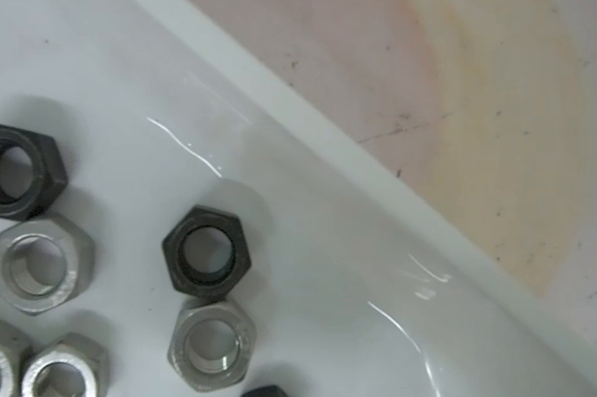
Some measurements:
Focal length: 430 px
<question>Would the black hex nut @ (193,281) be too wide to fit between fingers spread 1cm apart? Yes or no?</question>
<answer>Yes.</answer>
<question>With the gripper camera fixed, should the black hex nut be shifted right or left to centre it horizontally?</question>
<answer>Right.</answer>
